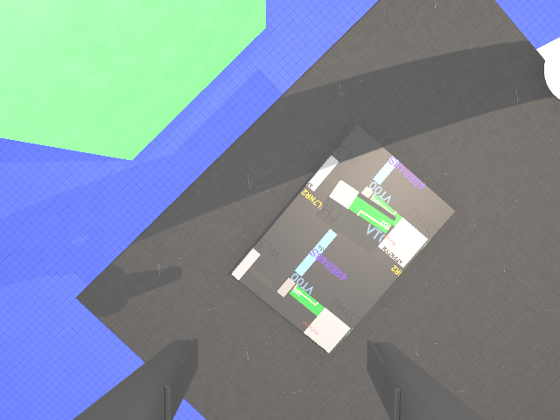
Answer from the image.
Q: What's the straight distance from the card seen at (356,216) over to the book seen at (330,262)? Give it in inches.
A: It comes to 2.6 in.
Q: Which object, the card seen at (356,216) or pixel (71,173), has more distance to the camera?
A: Farther: pixel (71,173)
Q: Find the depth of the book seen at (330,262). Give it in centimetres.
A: Roughly 41.1 cm from the viewpoint.
